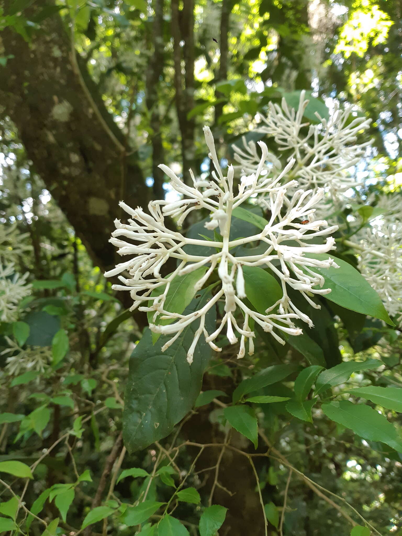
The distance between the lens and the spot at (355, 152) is 28 centimeters.
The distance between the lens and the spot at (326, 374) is 21 centimeters.
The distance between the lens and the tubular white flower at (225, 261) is 18 centimeters.
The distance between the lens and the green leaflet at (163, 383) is 22 centimeters.
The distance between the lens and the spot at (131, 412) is 21 centimeters.
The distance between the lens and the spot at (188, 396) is 22 centimeters.
